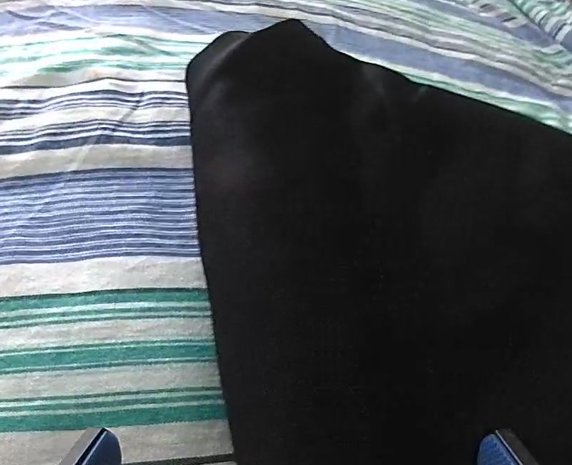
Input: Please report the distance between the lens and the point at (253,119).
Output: 18.3 centimeters
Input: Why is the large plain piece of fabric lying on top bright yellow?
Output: It's black, not yellow
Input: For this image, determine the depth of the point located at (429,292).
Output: 17.0 centimeters
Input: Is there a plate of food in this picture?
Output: No, there is no plate of food in view.
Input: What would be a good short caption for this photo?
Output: Black fabric on striped cloth
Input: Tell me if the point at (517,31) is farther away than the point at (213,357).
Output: yes
